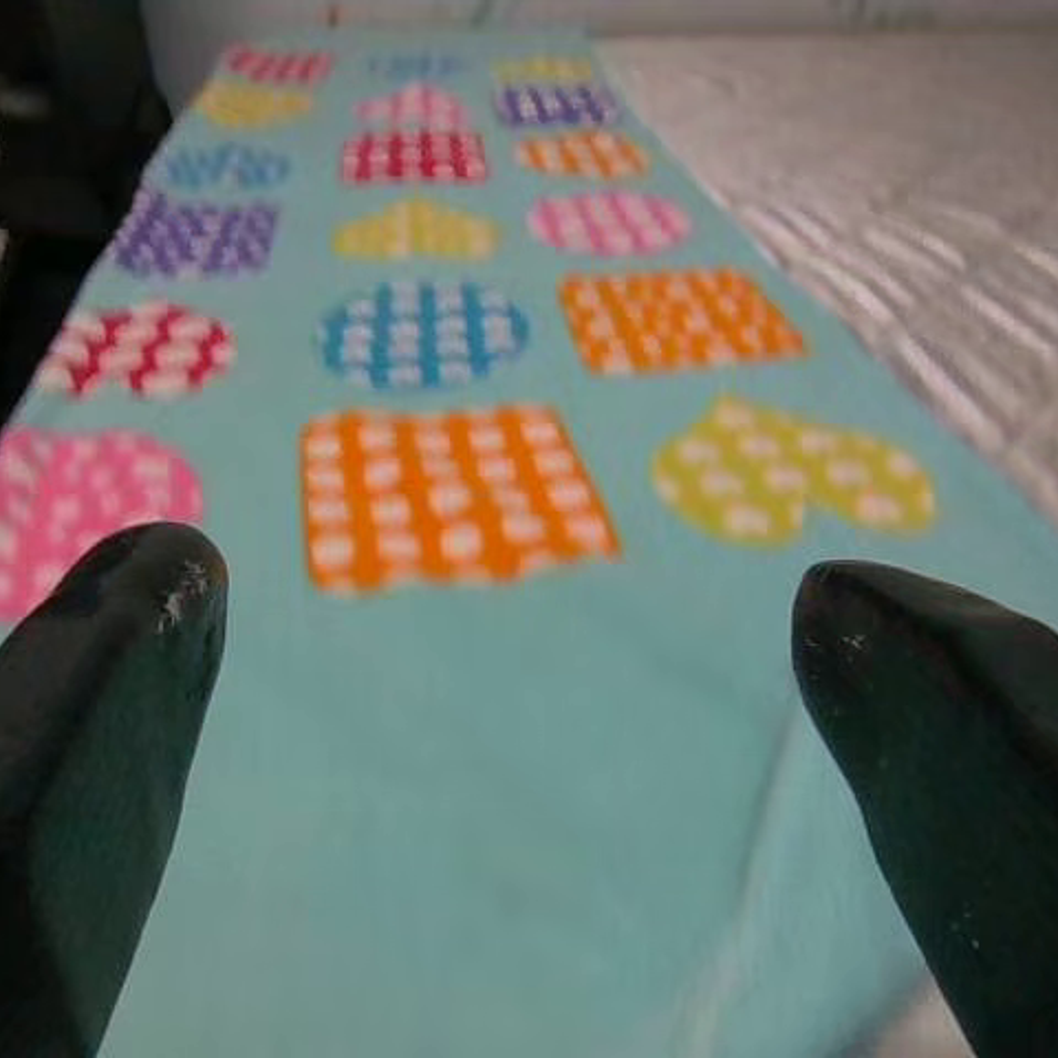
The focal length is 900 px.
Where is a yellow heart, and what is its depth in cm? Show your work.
Location: (741, 474)
Opposite edges: (658, 450), (928, 522)
Apparent size = √((928 − 658)² + (522 − 450)²) = 279 px
Physical size ≈ 12.6 cm
Distance from the camera = focal length × physical size ÷ apparent size = 900 × 12.6 ÷ 279 = 40.6 cm
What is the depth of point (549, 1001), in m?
0.234
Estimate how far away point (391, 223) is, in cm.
70.6
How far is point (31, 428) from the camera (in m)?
0.465
